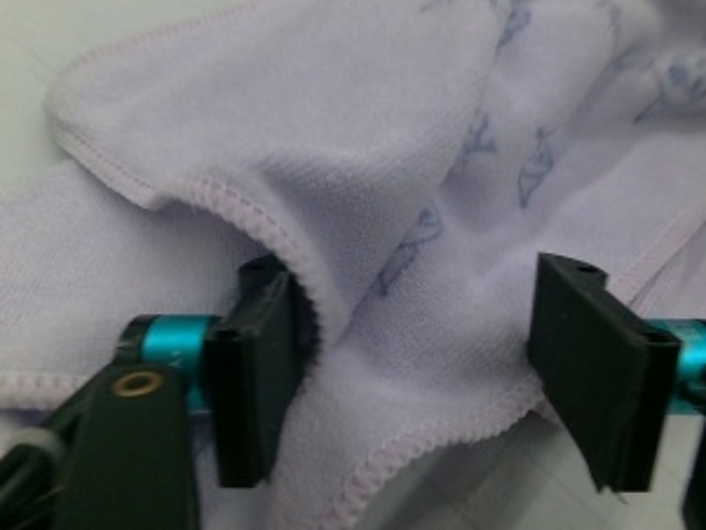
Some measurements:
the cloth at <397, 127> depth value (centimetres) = 11
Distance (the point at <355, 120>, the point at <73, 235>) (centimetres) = 7
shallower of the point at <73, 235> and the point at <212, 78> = point at <73, 235>
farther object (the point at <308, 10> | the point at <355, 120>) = point at <308, 10>
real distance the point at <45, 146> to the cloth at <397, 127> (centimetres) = 10
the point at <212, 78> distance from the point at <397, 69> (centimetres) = 5
